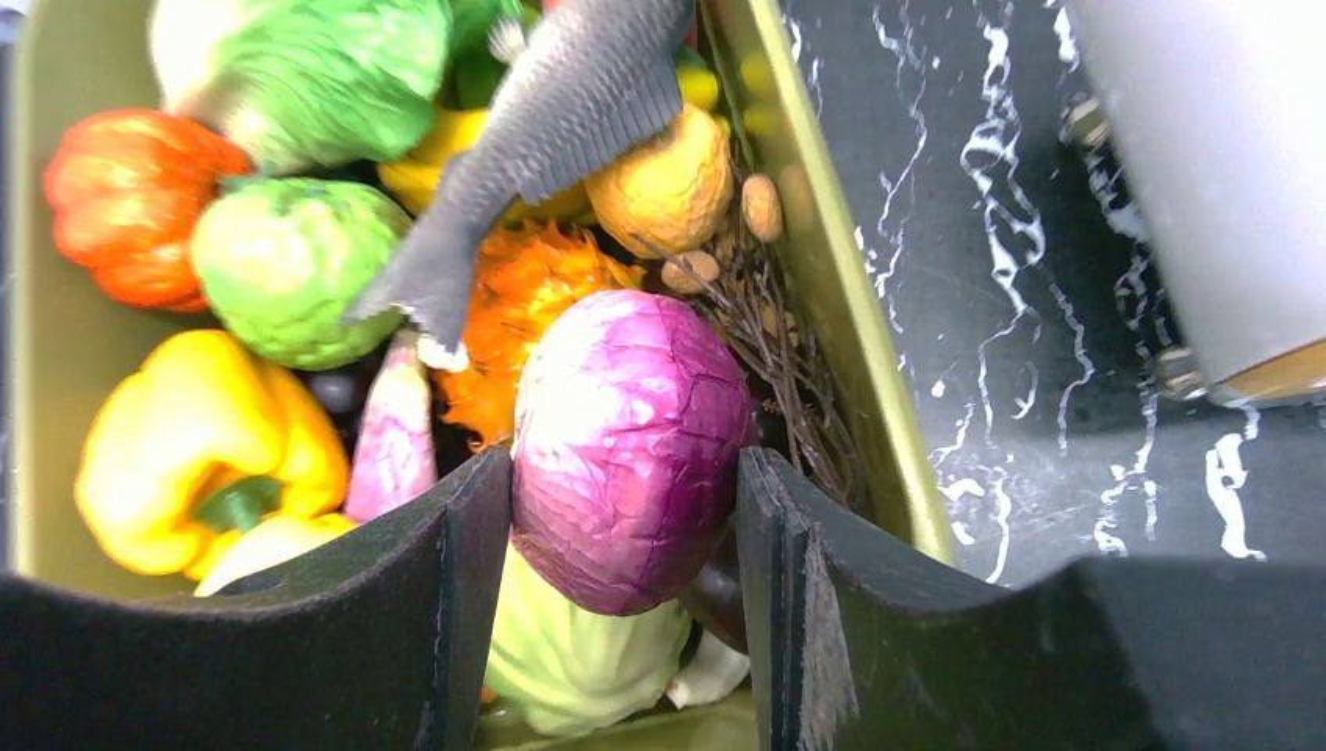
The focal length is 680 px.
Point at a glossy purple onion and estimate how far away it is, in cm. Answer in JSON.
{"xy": [632, 406], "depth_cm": 13.0}
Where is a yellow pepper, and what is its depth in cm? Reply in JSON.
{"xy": [213, 452], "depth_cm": 21.0}
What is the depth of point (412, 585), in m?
0.086
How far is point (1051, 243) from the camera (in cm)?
32.6
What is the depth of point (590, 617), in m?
0.224
